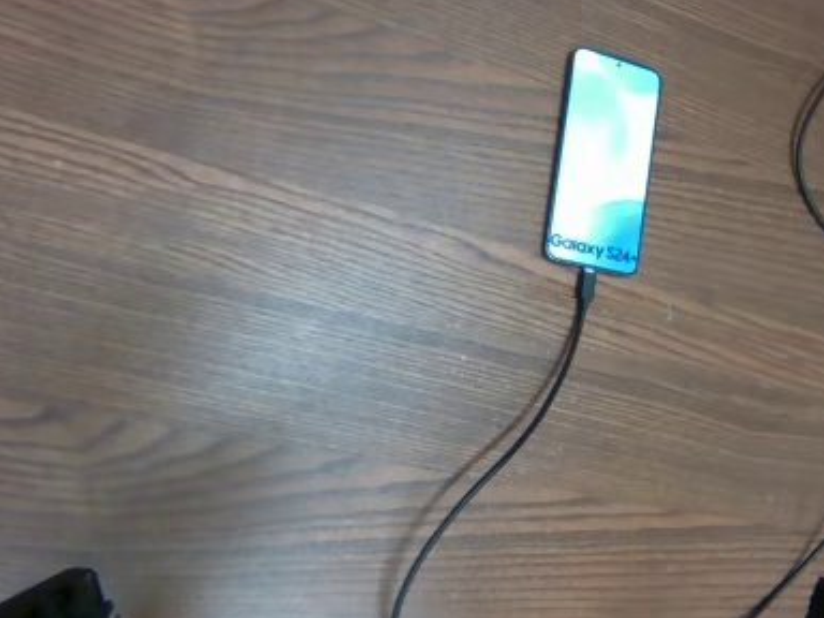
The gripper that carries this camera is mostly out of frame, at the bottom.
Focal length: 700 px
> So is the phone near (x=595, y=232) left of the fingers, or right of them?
Right
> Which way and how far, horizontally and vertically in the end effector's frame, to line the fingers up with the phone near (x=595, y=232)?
Right by 10.6 cm and down by 6.3 cm
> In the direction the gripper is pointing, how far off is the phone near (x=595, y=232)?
About 41.9 cm
